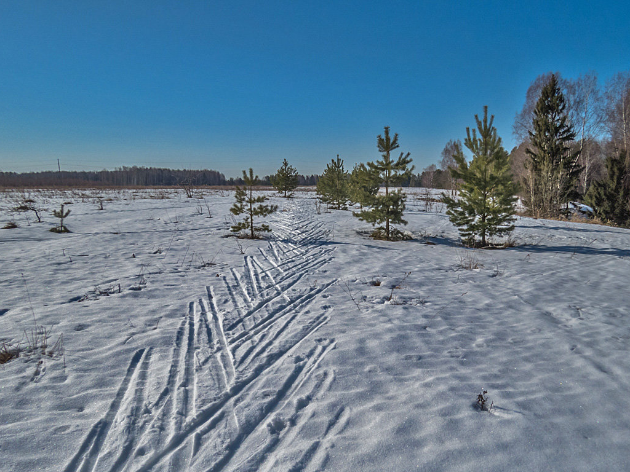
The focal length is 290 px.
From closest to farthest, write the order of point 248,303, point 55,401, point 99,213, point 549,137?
point 55,401 → point 248,303 → point 99,213 → point 549,137

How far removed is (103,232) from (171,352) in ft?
31.1

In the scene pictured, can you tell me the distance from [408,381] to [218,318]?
271 cm

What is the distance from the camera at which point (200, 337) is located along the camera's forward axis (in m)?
3.71

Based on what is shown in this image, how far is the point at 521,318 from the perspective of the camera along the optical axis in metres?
4.23

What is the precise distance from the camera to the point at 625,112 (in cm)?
2460

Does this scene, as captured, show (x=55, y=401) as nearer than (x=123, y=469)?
No

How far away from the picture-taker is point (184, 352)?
3.37 metres

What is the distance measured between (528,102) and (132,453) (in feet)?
119

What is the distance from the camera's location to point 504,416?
2.41 meters

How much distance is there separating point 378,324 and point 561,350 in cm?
214

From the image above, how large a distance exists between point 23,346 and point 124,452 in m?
2.35

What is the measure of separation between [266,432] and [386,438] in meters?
0.94

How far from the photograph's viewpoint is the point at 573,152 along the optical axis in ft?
81.4

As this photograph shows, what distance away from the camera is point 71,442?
2168 millimetres

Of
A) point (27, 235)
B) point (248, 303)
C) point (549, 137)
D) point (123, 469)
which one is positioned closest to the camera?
point (123, 469)

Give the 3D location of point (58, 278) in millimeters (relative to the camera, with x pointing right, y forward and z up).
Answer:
(-4893, 5564, -816)

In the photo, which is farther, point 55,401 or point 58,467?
point 55,401

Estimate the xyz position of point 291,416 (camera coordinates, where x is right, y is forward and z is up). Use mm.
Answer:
(-195, 2465, -1542)

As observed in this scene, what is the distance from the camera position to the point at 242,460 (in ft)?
6.76

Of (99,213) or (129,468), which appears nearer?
(129,468)

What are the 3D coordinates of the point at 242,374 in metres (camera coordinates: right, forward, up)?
(-0.74, 2.99, -1.43)

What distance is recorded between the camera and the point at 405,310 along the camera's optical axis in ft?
14.8
